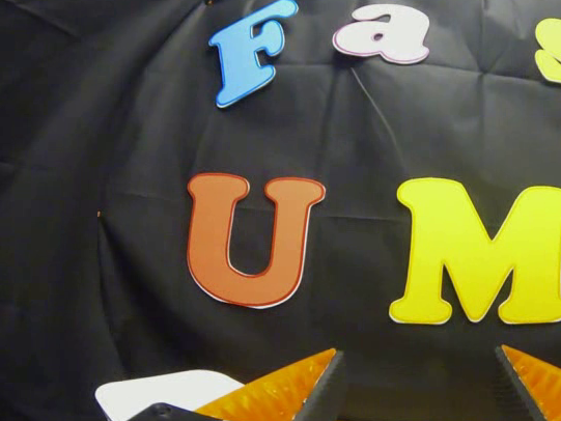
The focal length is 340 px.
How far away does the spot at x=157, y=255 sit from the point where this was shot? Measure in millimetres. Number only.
698
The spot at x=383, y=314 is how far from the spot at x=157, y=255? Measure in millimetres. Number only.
490
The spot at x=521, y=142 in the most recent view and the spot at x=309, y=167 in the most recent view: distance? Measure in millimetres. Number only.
402
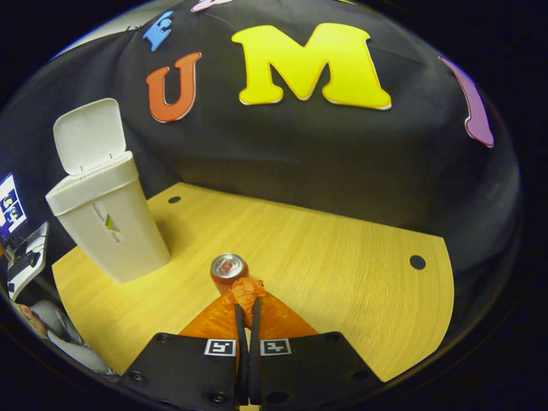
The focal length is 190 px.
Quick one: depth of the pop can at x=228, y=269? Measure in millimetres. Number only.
236
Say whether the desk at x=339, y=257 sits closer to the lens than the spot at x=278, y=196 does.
Yes
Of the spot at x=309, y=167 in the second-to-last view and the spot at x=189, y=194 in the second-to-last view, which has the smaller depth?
spot at x=309, y=167 in the second-to-last view
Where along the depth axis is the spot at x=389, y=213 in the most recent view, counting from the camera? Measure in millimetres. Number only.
442
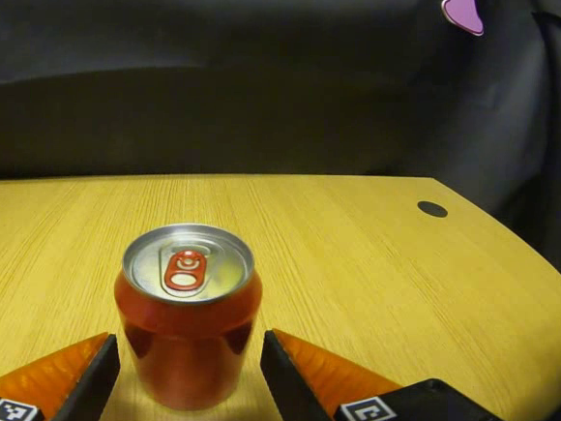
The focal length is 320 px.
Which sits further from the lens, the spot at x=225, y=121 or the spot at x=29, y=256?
spot at x=225, y=121
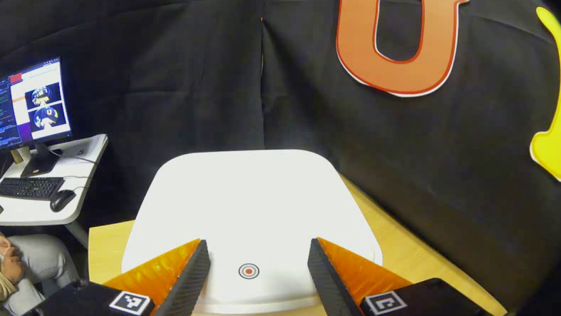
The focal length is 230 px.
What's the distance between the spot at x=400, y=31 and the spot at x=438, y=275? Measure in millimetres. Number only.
567
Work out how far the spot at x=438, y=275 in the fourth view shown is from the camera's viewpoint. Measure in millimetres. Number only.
345
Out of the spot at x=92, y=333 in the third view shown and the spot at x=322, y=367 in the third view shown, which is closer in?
spot at x=322, y=367 in the third view shown
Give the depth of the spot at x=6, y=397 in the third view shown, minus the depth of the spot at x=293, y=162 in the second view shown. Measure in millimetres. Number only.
-391
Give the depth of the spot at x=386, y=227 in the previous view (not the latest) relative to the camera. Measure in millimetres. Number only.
366
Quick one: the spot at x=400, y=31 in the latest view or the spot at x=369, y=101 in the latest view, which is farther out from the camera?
spot at x=369, y=101 in the latest view
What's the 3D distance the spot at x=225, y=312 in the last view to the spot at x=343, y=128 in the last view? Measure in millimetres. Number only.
486
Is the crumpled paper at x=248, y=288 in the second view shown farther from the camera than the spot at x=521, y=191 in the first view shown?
No
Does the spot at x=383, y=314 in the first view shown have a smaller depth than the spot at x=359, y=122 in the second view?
No
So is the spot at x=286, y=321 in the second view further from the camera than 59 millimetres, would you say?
Yes
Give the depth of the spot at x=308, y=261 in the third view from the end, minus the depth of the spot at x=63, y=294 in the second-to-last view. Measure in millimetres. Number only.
189
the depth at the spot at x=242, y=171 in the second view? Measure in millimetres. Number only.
521
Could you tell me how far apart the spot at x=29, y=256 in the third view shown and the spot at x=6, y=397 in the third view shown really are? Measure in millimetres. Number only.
220
